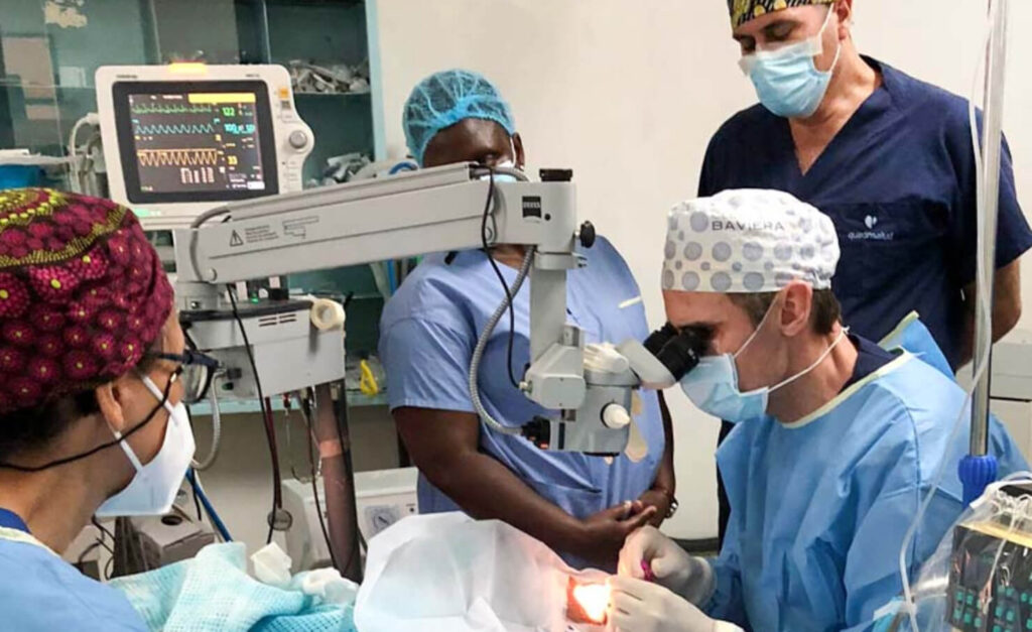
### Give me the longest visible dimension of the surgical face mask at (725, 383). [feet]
0.7 feet

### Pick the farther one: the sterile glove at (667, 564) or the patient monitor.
The patient monitor

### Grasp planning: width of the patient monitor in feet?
0.9 feet

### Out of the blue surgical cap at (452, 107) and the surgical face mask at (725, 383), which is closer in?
The surgical face mask

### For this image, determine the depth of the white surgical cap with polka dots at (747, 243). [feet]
4.6 feet

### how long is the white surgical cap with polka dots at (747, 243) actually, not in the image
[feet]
0.7 feet

